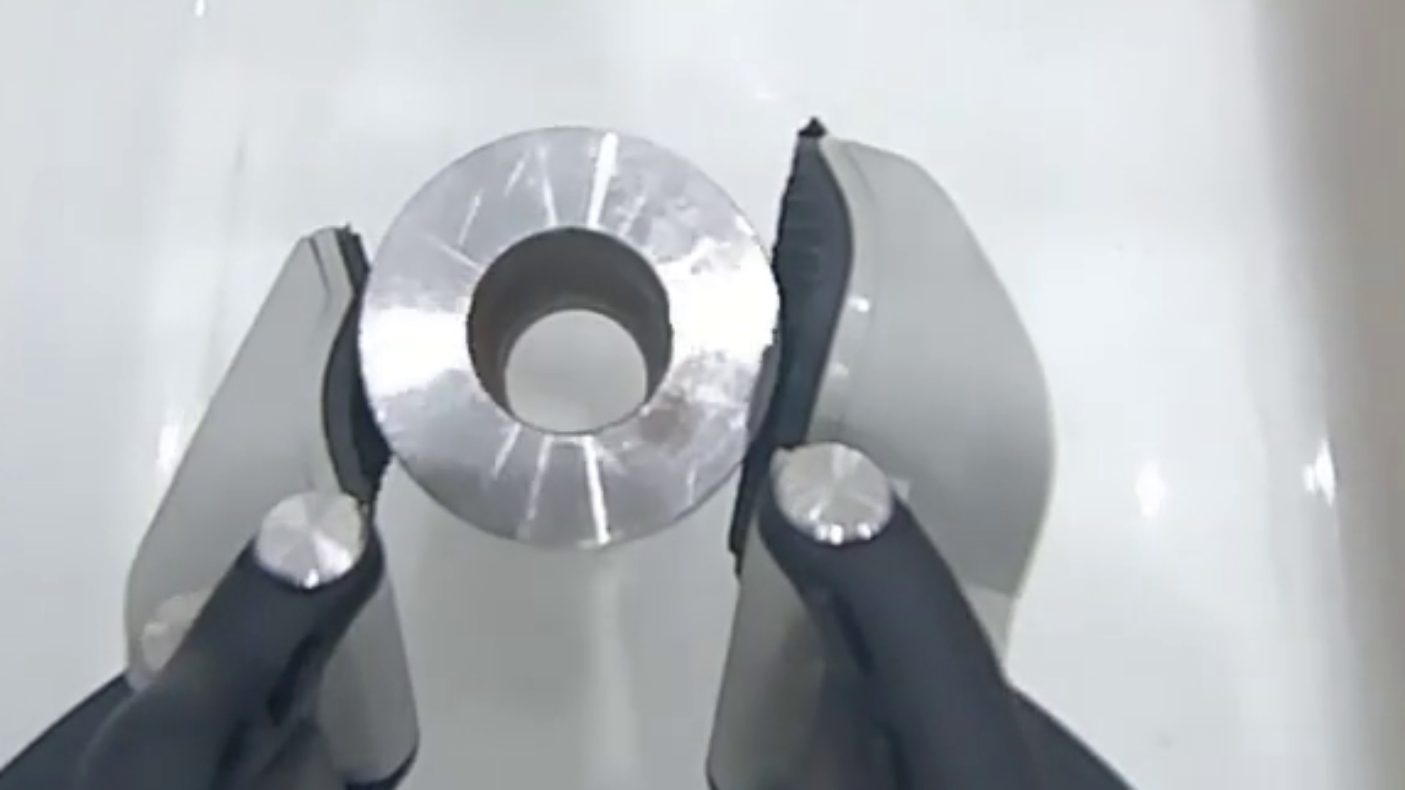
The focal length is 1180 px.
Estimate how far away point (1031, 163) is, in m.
0.179
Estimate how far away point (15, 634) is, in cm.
16.2
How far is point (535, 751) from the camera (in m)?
0.159
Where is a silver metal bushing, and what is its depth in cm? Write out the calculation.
Position in the image: (538, 226)
Opposite edges: (517, 538), (610, 131)
Size in the image = √((610 − 517)² + (538 − 131)²) = 417 px
True size ≈ 3.8 cm
Depth = focal length × true size / size in the image = 1180 × 3.8 / 417 = 10.8 cm
